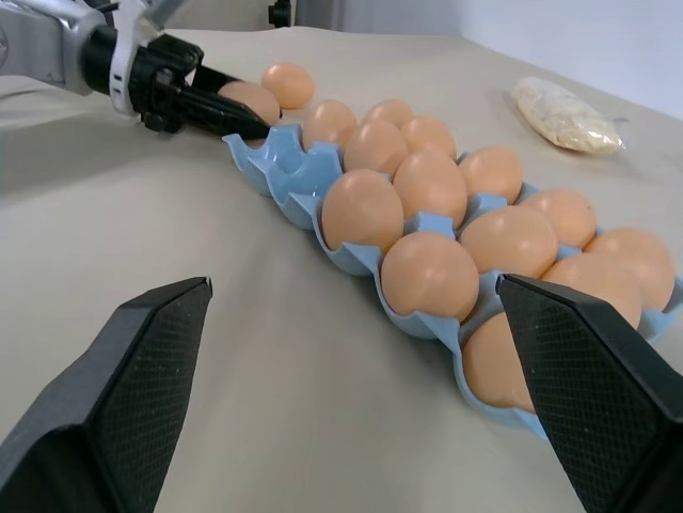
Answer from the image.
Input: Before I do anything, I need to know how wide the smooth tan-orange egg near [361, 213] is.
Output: Something like 3.9 cm.
